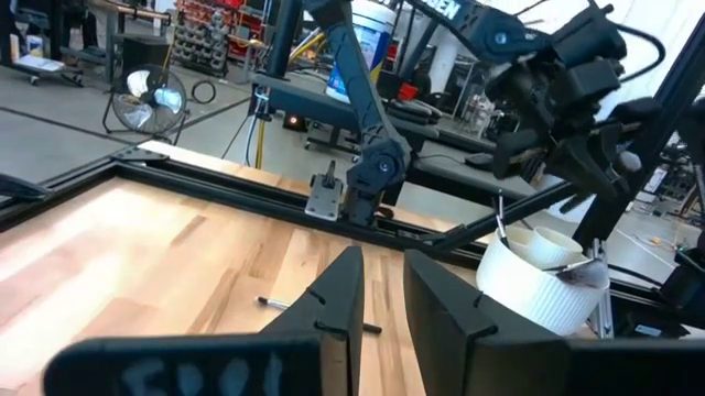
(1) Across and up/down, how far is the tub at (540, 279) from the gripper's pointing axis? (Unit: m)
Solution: 0.20 meters right, 0.17 meters down
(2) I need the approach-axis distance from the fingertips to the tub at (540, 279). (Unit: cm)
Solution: Roughly 26 centimeters
